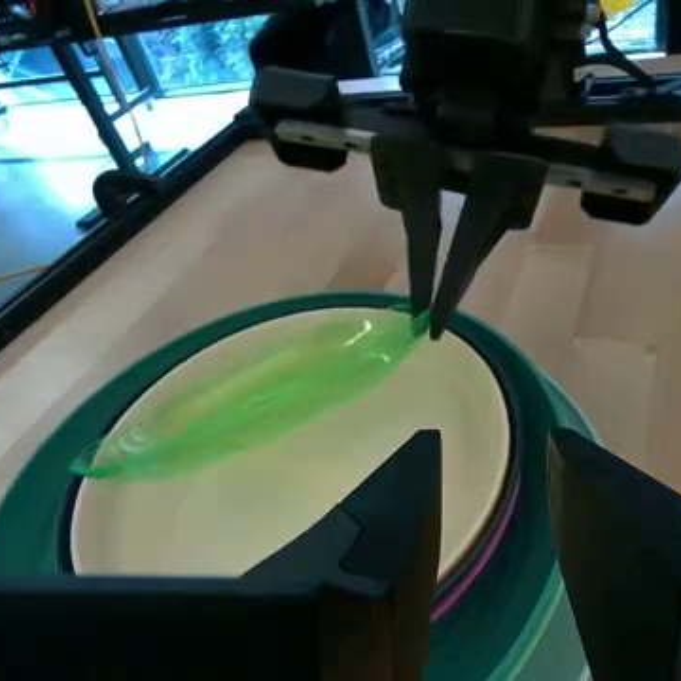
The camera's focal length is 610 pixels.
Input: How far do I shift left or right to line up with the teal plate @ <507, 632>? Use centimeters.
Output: right: 1.3
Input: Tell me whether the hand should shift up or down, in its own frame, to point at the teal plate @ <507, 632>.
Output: down
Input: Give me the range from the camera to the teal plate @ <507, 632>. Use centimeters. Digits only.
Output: 19.2
